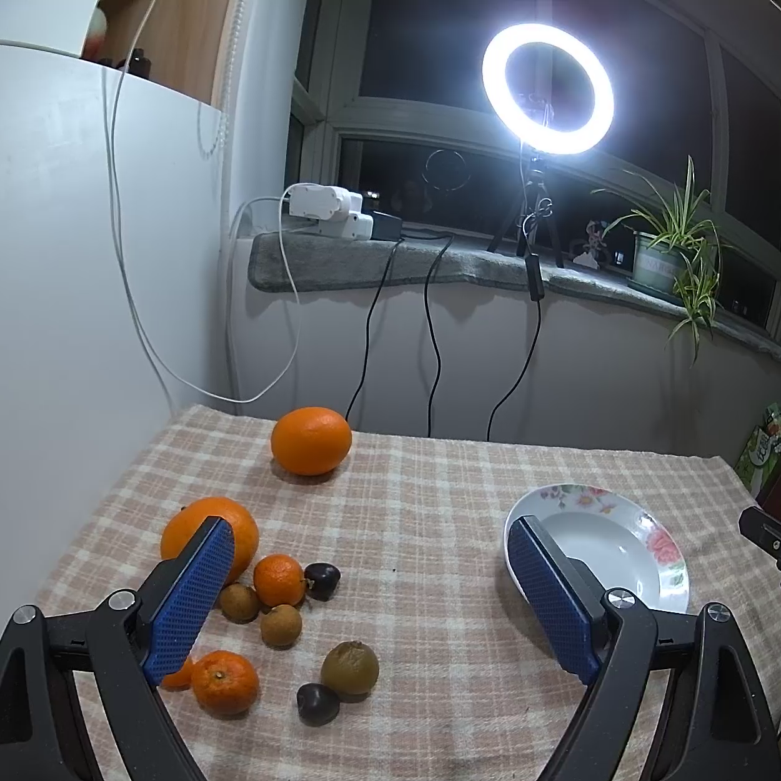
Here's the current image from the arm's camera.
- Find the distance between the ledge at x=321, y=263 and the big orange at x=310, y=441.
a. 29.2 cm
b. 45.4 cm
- a.
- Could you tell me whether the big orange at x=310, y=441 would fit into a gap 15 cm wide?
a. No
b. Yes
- b.
